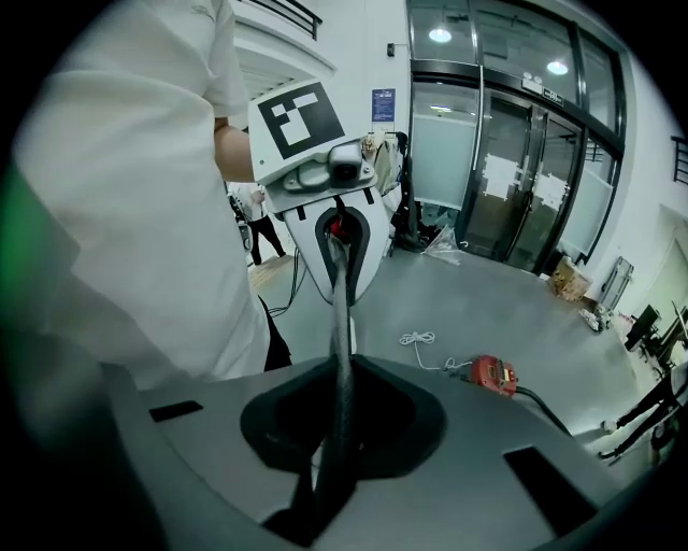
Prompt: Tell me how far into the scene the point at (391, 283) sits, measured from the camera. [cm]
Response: 179.7 cm

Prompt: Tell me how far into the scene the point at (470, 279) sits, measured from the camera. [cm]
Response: 182.5 cm

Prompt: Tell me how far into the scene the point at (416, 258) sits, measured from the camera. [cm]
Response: 220.7 cm

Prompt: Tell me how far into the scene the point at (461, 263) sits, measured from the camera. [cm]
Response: 212.3 cm

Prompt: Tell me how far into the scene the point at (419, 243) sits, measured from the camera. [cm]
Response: 235.2 cm

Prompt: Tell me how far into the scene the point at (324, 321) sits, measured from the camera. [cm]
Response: 142.2 cm

